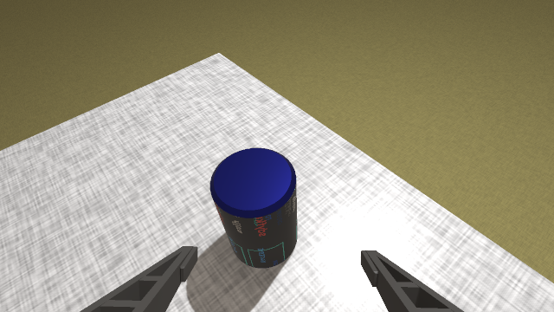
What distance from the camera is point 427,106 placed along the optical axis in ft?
5.085

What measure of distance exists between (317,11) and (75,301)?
2449mm

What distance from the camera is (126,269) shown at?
324 mm

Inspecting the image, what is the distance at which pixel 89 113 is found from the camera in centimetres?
50.6

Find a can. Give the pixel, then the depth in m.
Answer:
[257,205], 0.238 m

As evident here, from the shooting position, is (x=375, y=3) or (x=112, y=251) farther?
(x=375, y=3)

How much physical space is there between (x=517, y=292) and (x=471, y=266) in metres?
0.041

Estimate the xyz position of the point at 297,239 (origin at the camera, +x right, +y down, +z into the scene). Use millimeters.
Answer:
(22, 92, 335)

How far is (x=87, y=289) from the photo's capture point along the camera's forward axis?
1.027 feet

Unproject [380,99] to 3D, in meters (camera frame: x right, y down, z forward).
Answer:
(0.547, -0.300, 1.608)

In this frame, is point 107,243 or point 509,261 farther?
point 107,243

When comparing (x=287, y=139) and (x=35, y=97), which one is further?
(x=35, y=97)

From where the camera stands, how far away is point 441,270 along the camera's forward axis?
0.304m

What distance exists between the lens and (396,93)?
1.634 meters

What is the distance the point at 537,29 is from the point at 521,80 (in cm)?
64.2

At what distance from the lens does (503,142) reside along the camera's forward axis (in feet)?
4.459

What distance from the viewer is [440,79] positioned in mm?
1691

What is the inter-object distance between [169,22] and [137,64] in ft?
1.969
